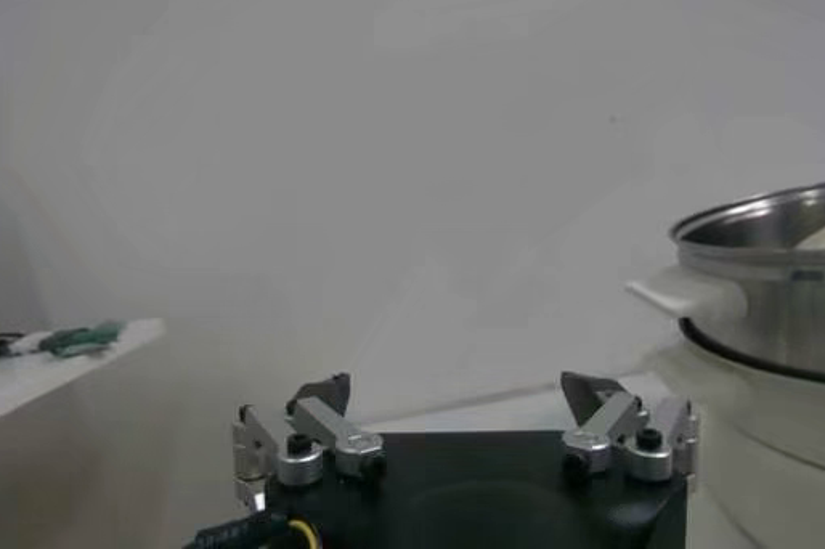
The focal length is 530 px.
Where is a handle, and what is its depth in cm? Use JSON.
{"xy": [694, 296], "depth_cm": 32.9}
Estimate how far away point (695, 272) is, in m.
0.357
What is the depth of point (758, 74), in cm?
63.4
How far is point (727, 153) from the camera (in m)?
0.651
